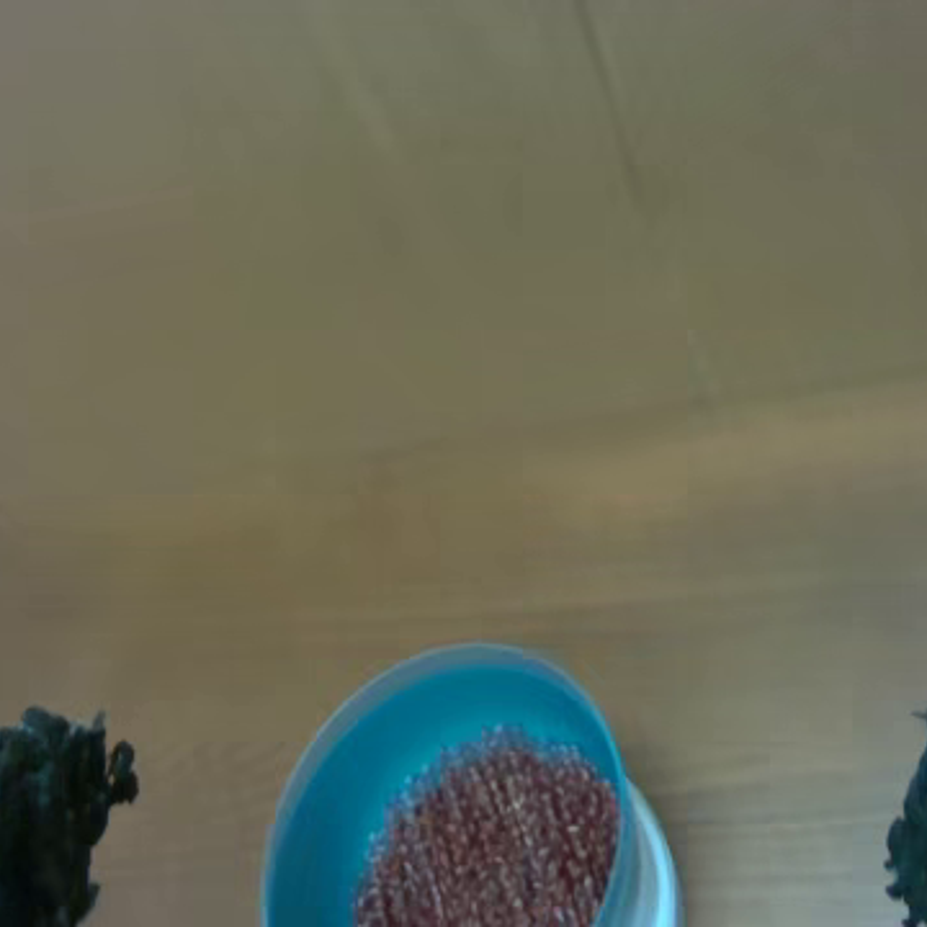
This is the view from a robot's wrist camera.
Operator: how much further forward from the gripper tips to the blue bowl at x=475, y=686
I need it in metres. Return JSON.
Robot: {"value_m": 0.251}
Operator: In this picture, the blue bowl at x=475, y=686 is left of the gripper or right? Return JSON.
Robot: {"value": "left"}
